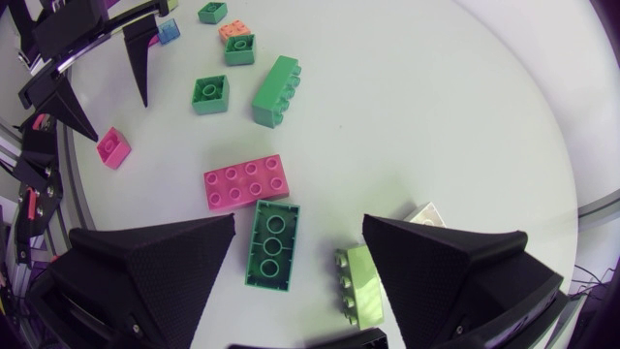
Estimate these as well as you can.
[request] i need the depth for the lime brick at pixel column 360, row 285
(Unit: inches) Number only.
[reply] 5.1
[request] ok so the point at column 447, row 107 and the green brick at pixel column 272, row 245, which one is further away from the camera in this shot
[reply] point at column 447, row 107
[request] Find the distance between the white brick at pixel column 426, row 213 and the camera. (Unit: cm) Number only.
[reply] 15.7
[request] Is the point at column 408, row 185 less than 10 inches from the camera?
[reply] Yes.
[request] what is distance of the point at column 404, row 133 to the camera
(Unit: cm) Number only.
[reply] 20.6
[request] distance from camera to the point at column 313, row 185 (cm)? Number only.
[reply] 18.3
